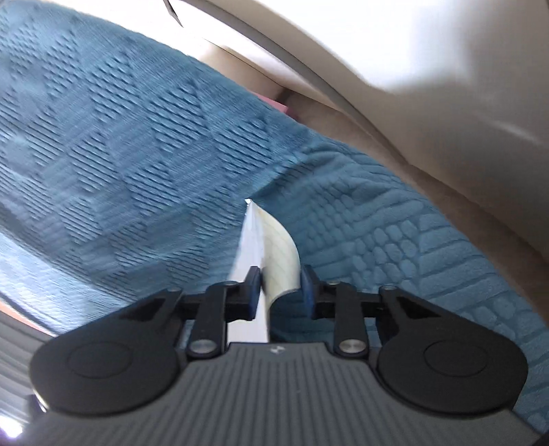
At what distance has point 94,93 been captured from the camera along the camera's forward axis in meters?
0.207

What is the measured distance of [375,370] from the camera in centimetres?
4.9

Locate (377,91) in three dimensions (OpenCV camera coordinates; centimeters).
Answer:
(12.6, -15.5, 28.3)

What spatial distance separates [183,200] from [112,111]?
0.140 m

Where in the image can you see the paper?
(275,254)

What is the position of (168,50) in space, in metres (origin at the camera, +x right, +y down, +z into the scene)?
(-0.113, -0.166, 0.205)

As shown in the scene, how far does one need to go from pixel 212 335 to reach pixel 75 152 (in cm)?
30.8

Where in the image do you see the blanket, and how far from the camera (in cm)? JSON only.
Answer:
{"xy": [120, 154], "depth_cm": 25.2}

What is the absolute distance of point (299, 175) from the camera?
9.03 inches

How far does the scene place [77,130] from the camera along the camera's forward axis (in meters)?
0.221

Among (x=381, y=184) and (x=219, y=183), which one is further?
(x=219, y=183)

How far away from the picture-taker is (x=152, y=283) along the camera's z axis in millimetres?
350

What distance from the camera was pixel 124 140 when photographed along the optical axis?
24.5 centimetres

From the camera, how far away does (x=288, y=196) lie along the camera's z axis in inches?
9.19

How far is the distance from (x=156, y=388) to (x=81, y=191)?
1.067 ft

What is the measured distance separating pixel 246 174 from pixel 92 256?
266 mm

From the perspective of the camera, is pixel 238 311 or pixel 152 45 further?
pixel 152 45

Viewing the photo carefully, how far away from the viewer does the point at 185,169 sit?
0.281 metres

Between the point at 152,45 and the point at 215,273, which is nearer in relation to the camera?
the point at 152,45
